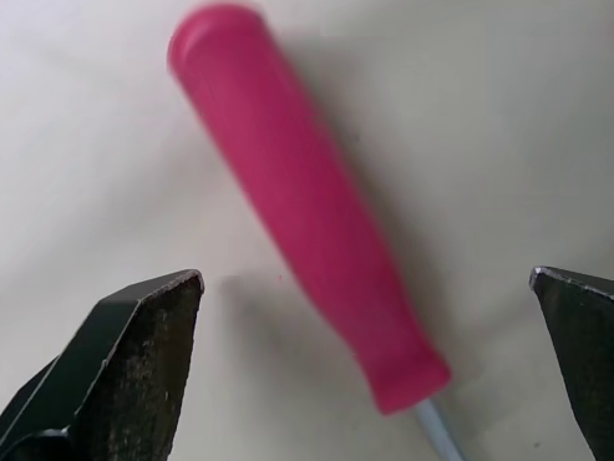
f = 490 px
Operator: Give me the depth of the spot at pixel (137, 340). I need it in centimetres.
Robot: 6.9 centimetres
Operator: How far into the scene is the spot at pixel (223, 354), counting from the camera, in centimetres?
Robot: 11.4 centimetres
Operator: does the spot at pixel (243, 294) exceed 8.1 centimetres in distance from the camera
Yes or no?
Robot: yes
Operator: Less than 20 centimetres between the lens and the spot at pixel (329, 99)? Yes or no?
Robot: yes
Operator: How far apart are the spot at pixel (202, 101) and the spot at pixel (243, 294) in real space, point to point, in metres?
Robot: 0.044 metres
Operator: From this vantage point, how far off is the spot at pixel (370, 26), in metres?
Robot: 0.105 metres
